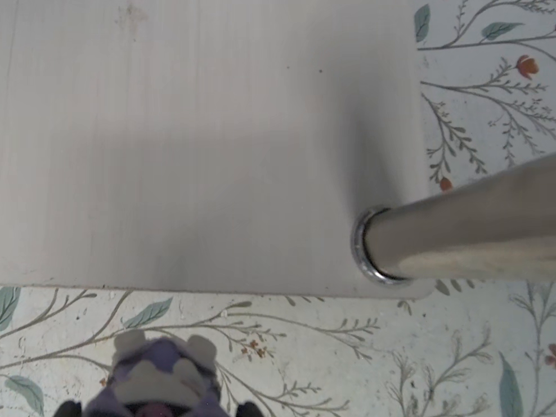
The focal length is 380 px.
The camera is separated from the spot at pixel (203, 121) by sixteen centimetres.
The Euclidean distance from the spot at pixel (273, 204) to the spot at pixel (303, 30) measures eight centimetres.
From the lens, the spot at pixel (49, 340) is about seventeen centimetres away.
The estimated distance from the spot at pixel (49, 340) to the spot at pixel (379, 165) is eighteen centimetres.
